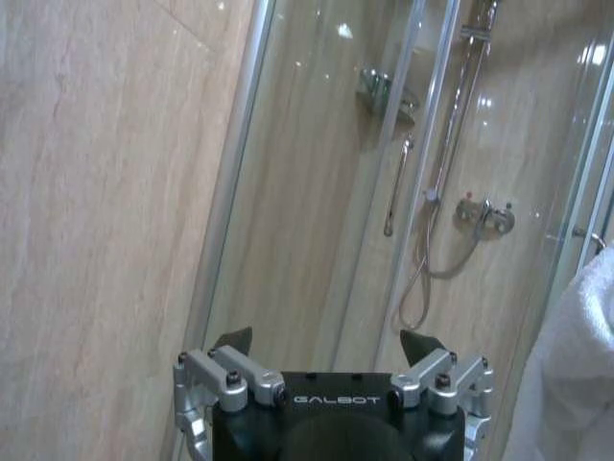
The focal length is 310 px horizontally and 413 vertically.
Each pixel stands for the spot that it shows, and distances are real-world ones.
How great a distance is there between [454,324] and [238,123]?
0.961 metres

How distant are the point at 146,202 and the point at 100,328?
0.199m

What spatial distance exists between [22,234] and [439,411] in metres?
0.595

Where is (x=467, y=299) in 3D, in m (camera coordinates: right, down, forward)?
(0.596, 0.187, 1.178)

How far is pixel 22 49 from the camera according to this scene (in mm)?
427

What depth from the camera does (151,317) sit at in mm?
678

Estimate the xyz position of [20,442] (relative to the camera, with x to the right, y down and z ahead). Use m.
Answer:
(-0.482, 0.261, 0.523)

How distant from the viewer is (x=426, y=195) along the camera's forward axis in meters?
1.216

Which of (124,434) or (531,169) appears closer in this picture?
(124,434)

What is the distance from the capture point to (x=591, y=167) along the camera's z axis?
0.888m

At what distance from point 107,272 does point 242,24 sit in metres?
0.496

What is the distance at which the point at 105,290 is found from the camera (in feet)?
1.916

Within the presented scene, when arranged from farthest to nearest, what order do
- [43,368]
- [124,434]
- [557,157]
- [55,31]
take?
1. [557,157]
2. [124,434]
3. [43,368]
4. [55,31]

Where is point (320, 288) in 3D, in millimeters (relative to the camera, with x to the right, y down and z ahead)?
(22, 84, 640)

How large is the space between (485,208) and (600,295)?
3.124 ft

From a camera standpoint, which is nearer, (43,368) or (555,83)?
(43,368)

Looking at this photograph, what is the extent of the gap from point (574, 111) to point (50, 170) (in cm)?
148.2

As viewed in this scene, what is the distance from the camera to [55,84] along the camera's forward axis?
463 mm

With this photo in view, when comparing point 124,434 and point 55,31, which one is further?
point 124,434

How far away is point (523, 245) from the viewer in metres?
1.121

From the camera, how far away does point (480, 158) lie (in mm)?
1213

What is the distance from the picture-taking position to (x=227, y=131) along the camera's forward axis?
75.4 centimetres

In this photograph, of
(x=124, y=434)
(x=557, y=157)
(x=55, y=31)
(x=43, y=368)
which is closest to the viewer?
(x=55, y=31)
